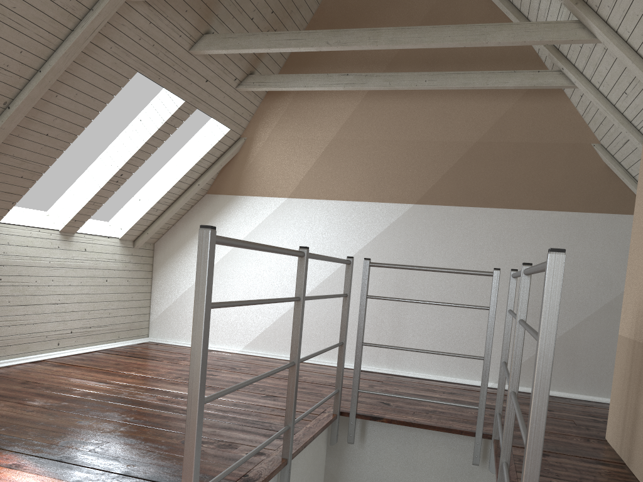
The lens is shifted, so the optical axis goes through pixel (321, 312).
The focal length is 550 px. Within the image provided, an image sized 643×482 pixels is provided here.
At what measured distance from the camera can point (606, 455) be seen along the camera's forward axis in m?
2.55

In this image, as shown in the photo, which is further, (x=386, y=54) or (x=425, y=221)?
(x=425, y=221)

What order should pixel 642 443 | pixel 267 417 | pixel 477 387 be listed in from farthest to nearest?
pixel 477 387, pixel 267 417, pixel 642 443

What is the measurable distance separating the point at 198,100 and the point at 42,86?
1.09 metres

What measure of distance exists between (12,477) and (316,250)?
2.95 meters

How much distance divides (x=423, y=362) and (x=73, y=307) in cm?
257

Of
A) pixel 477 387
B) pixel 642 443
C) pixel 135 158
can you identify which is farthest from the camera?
pixel 477 387

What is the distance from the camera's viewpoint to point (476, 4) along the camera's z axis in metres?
3.21

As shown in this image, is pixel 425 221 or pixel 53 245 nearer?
pixel 53 245

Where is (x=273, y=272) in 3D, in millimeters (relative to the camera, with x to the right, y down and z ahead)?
(-389, -330, 4475)

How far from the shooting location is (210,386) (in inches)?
129

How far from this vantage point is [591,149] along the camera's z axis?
354 centimetres

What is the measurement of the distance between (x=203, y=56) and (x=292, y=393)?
212 cm

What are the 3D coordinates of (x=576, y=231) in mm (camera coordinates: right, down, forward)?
(1769, -562, 3837)

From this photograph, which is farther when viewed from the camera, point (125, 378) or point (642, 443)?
point (125, 378)

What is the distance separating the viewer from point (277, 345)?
4.50 metres

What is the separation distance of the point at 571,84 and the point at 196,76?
7.00 feet

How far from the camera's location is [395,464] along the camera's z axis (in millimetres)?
3233

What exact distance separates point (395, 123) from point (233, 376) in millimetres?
2038

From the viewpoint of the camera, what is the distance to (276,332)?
4490 millimetres

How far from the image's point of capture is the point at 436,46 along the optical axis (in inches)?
106

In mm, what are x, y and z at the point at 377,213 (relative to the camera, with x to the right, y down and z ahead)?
(424, -761, 4216)

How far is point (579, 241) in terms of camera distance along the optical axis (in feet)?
12.6
